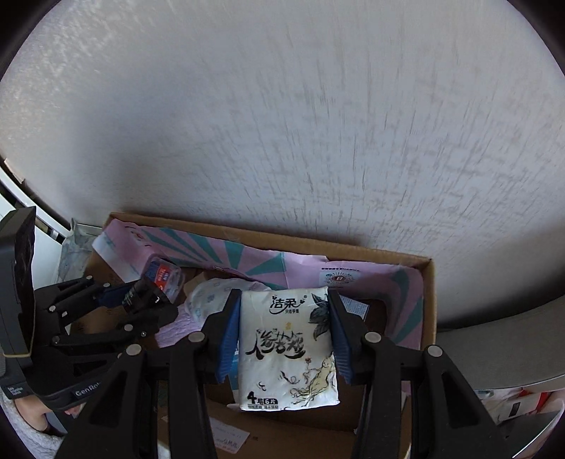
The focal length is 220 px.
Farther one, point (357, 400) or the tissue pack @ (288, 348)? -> Point (357, 400)
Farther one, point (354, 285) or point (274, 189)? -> Point (354, 285)
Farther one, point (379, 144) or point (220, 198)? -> Point (220, 198)
